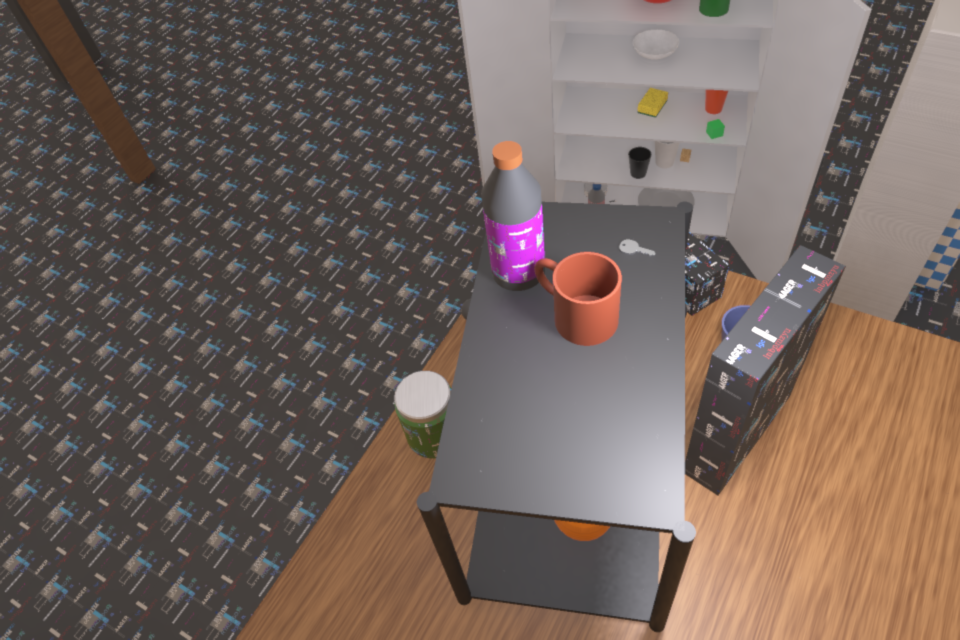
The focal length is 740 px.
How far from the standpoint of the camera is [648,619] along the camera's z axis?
3.041 feet

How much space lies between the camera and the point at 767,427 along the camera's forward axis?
3.526ft

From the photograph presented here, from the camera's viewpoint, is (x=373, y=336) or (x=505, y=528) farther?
(x=373, y=336)

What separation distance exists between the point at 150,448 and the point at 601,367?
74.07 inches

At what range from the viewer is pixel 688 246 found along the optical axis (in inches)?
47.07

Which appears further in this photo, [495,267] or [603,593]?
[603,593]

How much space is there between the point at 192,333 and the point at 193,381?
0.204 metres

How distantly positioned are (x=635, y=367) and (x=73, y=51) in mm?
2614

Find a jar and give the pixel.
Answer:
(422, 410)

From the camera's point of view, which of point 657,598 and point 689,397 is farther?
point 689,397

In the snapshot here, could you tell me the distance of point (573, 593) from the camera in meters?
0.956

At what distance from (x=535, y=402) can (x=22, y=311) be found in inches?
100.33

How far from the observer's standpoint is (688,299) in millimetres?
1194

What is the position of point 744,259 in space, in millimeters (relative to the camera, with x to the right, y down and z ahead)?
(876, -200, 2456)

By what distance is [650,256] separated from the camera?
0.896 meters

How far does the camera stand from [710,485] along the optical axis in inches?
40.07

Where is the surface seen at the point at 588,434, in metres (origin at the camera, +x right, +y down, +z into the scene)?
(0.111, 0.117, 0.760)

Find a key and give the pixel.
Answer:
(633,248)

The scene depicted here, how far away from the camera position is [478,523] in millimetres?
1026
